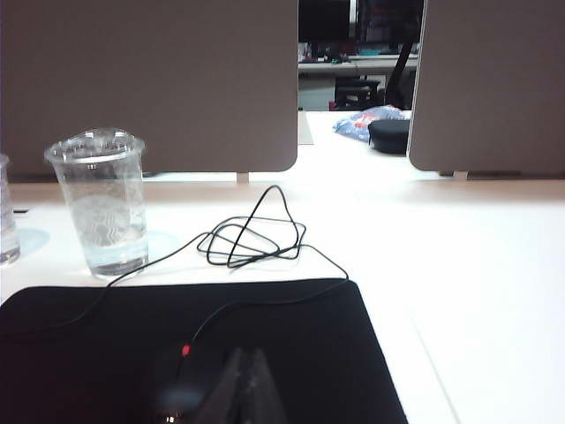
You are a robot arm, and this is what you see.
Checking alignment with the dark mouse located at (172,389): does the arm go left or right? The answer is left.
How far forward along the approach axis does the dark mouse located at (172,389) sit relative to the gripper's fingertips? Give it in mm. That'd be 105mm.
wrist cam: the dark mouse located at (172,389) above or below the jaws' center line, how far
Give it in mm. Around 162mm down, I think.
